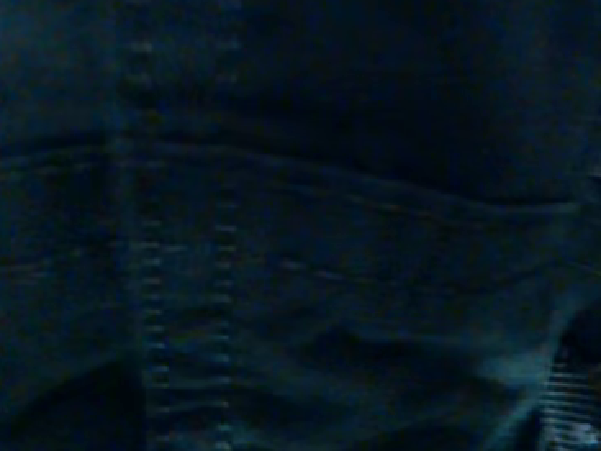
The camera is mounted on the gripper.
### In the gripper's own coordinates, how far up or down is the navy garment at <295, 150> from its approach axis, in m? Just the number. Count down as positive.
-0.040

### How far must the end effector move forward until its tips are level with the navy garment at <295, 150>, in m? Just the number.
0.008

